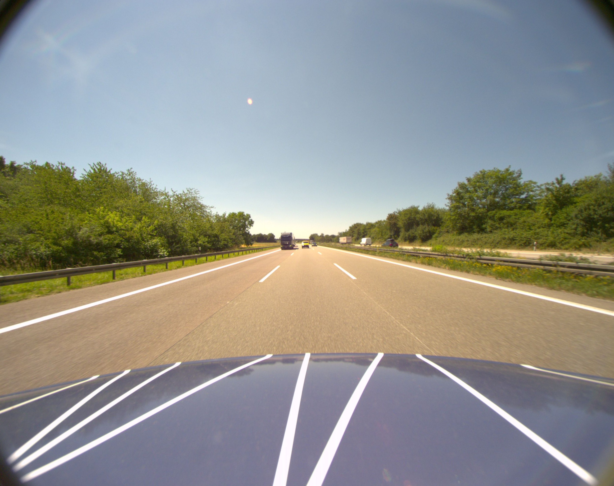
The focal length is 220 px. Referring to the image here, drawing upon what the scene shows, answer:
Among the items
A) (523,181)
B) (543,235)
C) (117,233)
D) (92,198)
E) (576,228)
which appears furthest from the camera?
(523,181)

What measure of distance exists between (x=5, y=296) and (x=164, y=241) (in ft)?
43.4

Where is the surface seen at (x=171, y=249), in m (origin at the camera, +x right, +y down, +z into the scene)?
(-14.02, 0.44, 22.07)

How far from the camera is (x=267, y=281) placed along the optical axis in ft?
30.9

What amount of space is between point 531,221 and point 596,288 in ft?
115

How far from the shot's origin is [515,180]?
3884 cm

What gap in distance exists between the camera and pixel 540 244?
90.0 feet

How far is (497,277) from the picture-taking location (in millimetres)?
8568

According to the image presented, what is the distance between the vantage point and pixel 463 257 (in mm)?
11097

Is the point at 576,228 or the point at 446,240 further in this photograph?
the point at 446,240

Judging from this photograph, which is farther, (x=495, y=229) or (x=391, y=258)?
(x=495, y=229)

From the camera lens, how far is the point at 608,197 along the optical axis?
74.0 ft

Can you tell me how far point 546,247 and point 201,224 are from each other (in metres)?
45.4

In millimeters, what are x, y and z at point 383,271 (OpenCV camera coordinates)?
(3886, 1339, 11085)

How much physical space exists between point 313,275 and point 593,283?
29.6 ft

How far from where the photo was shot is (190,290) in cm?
796

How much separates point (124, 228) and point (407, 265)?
870 inches

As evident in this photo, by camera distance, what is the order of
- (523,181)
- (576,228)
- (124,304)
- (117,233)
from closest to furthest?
(124,304)
(117,233)
(576,228)
(523,181)

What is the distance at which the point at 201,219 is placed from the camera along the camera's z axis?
37764 mm

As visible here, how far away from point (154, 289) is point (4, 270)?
25.6 feet

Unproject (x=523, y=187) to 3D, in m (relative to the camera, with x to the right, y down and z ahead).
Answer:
(39.13, -10.45, 39.15)

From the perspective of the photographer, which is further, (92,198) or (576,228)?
(576,228)

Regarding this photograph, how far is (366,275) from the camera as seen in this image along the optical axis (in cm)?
994
